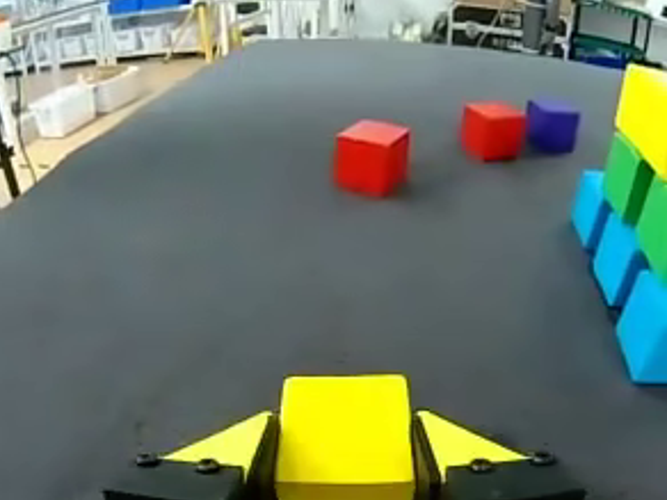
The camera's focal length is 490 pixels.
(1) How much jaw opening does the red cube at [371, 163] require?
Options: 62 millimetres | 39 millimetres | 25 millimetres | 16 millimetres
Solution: 39 millimetres
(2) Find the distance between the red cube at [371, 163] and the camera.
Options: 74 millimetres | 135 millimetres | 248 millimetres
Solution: 248 millimetres
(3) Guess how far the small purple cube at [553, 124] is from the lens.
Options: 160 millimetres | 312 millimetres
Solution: 312 millimetres
